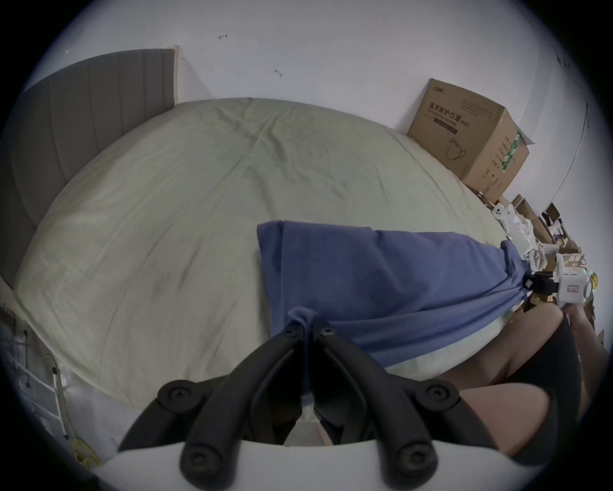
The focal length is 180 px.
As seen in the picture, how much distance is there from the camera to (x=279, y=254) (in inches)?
6.09

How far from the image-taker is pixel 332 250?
0.156 m

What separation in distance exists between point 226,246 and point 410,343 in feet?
0.620

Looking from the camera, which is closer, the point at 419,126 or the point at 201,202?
the point at 201,202

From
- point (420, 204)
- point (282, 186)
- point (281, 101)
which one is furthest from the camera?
point (281, 101)

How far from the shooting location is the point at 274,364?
0.212ft

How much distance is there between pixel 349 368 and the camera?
0.061 metres

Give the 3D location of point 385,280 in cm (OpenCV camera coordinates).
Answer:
(6.8, 2.9, 14.4)

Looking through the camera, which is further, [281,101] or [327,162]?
[281,101]

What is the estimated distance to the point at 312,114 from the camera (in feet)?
2.006

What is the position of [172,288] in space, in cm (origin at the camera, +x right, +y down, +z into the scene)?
(-11.3, 3.5, 12.4)

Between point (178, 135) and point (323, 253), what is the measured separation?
45.6cm

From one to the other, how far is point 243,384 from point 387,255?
0.154 meters

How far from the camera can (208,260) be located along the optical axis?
14.8 centimetres

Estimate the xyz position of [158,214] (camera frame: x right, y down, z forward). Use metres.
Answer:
(-0.176, -0.038, 0.167)

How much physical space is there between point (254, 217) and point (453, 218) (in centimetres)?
40.4

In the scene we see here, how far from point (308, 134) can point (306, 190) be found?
0.863ft

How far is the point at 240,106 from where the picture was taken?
55.3 centimetres

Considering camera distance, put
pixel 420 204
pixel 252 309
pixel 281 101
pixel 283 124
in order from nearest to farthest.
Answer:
pixel 252 309 < pixel 420 204 < pixel 283 124 < pixel 281 101

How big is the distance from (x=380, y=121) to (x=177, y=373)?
1371 millimetres

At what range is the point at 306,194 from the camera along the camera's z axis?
236 millimetres

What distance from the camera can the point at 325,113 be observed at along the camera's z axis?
2.295 ft

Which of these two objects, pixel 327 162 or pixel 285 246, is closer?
pixel 285 246
